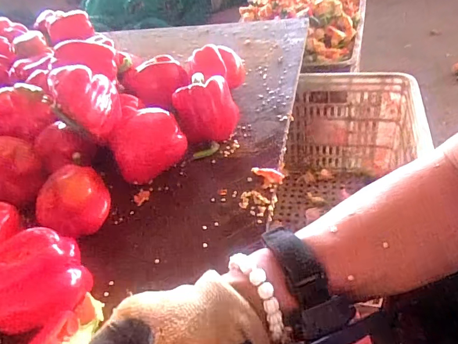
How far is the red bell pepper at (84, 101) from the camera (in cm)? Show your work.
Opposite edges: (51, 70), (119, 120)
True size ~ 11.2 cm
Size in the image = sqrt((119 - 51)**2 + (120 - 70)**2) = 84 px
Focal length ~ 400 px
Depth = focal length * true size / size in the image = 400 * 11.2 / 84 = 53.3 cm
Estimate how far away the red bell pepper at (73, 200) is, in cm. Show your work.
Opposite edges: (35, 202), (110, 201)
True size ~ 9.6 cm
Size in the image = sqrt((110 - 35)**2 + (202 - 201)**2) = 75 px
Depth = focal length * true size / size in the image = 400 * 9.6 / 75 = 51.2 cm
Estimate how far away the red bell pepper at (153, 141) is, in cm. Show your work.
Opposite edges: (117, 166), (178, 125)
True size ~ 10.3 cm
Size in the image = sqrt((178 - 117)**2 + (166 - 125)**2) = 73 px
Depth = focal length * true size / size in the image = 400 * 10.3 / 73 = 56.4 cm
